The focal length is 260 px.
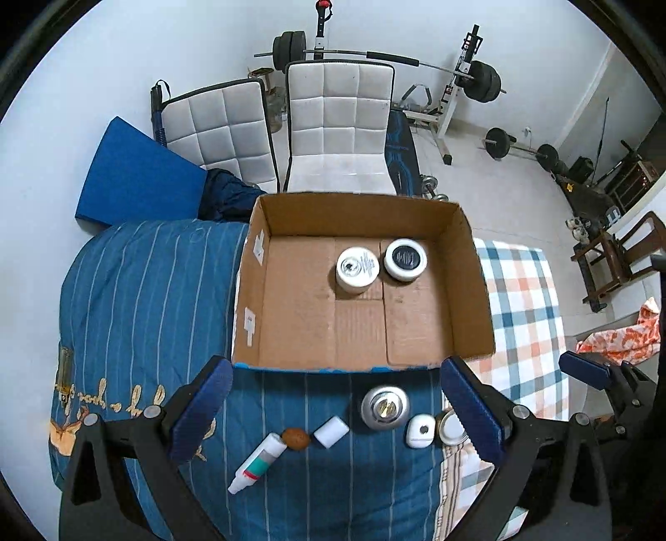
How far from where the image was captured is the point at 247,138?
0.741 meters

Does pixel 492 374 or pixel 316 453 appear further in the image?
pixel 492 374

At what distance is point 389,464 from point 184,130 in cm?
104.9

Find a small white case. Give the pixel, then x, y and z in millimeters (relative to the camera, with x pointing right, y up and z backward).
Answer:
(419, 431), at (131, -231, -329)

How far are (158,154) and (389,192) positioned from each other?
81.4 cm

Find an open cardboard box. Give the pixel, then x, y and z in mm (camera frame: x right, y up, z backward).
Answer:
(470, 258), at (209, 35, -351)

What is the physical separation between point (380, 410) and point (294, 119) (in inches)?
37.99

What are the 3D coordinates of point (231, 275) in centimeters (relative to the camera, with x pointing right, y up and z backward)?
(-17.7, 1.0, -41.5)

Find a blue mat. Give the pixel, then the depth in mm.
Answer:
[137,175], 499 mm

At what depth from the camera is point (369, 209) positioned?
39.8cm

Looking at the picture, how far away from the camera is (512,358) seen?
15.11 inches

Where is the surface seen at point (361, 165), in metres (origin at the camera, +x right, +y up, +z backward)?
(0.112, 0.474, -0.969)

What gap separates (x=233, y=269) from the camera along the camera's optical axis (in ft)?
1.377

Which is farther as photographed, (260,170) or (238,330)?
(260,170)

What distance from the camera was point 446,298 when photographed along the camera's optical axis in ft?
1.375

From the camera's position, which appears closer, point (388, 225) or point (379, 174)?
point (388, 225)

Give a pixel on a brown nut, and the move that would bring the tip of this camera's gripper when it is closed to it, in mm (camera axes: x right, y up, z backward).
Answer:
[296, 439], offset (-54, -192, -183)

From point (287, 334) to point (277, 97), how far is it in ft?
6.395

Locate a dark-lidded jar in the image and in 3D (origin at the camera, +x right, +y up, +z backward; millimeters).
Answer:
(405, 258), at (117, 38, -413)

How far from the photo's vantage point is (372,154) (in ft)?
3.252

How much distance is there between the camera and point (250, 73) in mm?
1258

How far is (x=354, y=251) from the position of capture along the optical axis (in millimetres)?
408

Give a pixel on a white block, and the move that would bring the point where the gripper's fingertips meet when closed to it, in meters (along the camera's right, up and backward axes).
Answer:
(331, 432), offset (-0.004, -0.180, -0.189)
